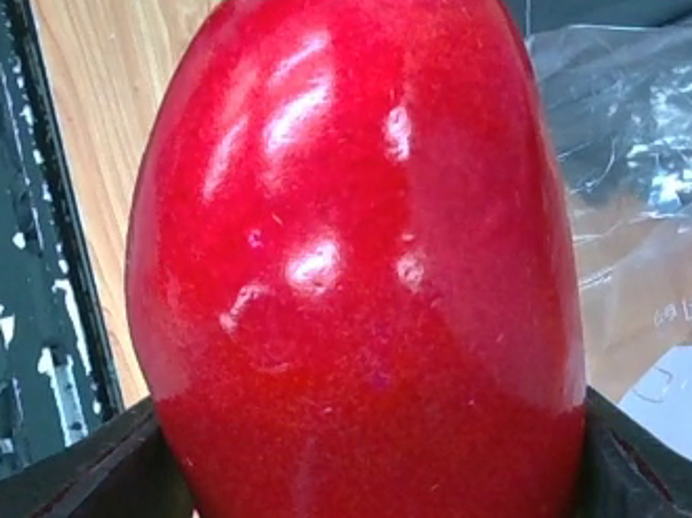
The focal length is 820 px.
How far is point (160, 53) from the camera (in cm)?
39.9
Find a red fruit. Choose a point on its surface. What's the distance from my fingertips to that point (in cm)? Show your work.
Where the fingertips would meet: pixel (382, 406), depth ≈ 14.9 cm
Red fruit: pixel (351, 284), depth ≈ 9.3 cm
Forward = object depth - fingertip depth = 9.3 - 14.9 = -5.6 cm
Right of the fingertips ≈ -0.1 cm
Down from the fingertips ≈ -2.1 cm
Total distance = sqrt(forward^2 + right^2 + down^2) = sqrt((-5.6)^2 + (-0.1)^2 + (-2.1)^2) = 6.0 cm
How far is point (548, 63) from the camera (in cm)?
29.6
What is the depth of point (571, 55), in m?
0.295
